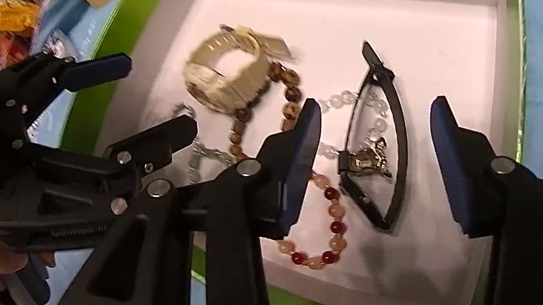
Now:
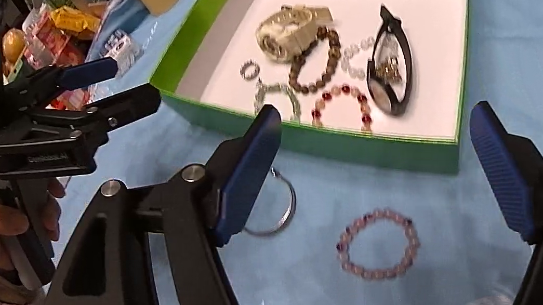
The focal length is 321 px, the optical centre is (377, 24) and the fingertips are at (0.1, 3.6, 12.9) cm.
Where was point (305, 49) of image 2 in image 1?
[252, 100]
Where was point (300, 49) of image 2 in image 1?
[243, 101]
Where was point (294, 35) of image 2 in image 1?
[232, 85]
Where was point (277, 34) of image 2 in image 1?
[207, 84]
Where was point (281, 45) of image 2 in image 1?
[214, 99]
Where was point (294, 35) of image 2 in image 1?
[231, 85]
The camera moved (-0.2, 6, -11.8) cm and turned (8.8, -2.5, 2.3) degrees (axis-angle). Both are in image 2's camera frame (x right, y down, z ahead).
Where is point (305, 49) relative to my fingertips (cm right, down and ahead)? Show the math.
Same point in image 1: (252, 100)
Lens distortion: large, but it mostly cancels out here
Without the rotation = (252, 100) rotated by (-8.8, 2.5, -2.3) degrees = (266, 158)
Disparity in y = 158 - 49 = 109 px
Pixels from centre = 158 - 24 = 134 px
Depth = (focal length * move down - pixels from centre * move ahead) / disparity = (321 * 6 - 134 * (-11.8)) / 109 = (1926 - (-1581.2)) / 109 = 3507.2 / 109 = 32.2 cm
Right of the camera: about -7.4 cm
Down from the camera: about 2.5 cm
From the fingertips = (right, down, depth) - fingertips = (-7.4, 2.5, 32.2) - (0.1, 3.6, 12.9) = (-7.5, -1.1, 19.3) cm
Between the fingers? no
